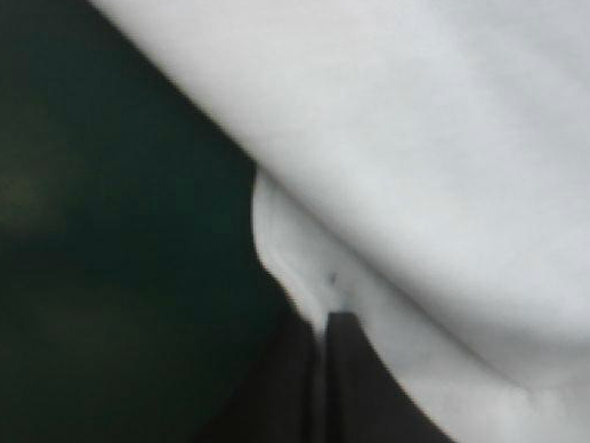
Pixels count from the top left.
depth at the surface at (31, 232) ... 11.1 centimeters
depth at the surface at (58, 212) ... 11.0 centimeters
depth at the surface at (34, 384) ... 12.1 centimeters
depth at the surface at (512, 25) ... 10.6 centimeters
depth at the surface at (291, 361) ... 9.4 centimeters
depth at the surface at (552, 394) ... 13.2 centimeters
